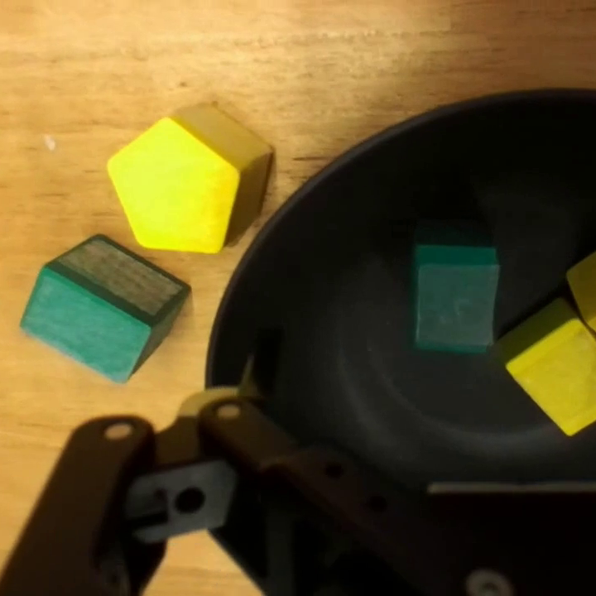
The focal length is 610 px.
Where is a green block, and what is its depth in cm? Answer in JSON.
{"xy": [106, 300], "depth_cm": 19.4}
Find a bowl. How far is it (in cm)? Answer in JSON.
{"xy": [569, 164], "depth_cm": 17.4}
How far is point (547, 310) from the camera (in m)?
0.204
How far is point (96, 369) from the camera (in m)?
0.204
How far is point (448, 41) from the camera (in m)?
0.186
